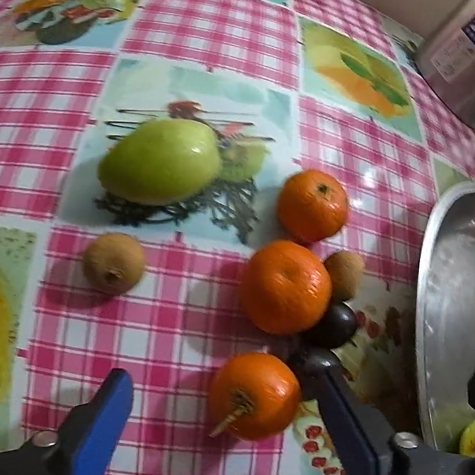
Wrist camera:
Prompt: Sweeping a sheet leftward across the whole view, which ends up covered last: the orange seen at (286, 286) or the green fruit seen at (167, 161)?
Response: the green fruit

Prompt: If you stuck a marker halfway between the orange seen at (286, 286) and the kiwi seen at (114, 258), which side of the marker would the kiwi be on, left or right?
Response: left

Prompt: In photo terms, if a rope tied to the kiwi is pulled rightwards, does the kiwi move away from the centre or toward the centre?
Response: toward the centre

